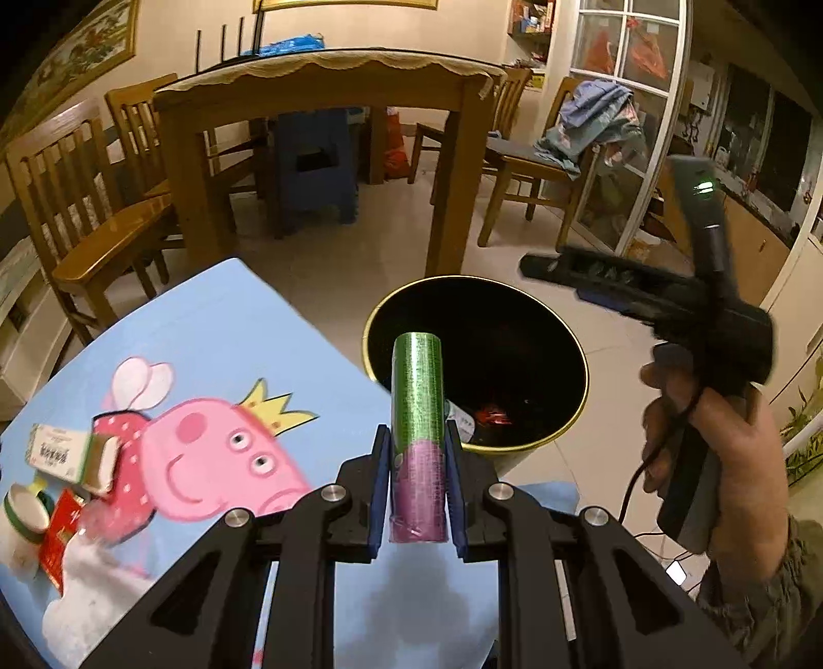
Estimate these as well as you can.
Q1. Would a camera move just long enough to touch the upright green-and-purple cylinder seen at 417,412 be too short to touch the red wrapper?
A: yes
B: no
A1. A

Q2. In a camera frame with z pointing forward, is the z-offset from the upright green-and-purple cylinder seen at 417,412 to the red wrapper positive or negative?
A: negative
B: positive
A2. B

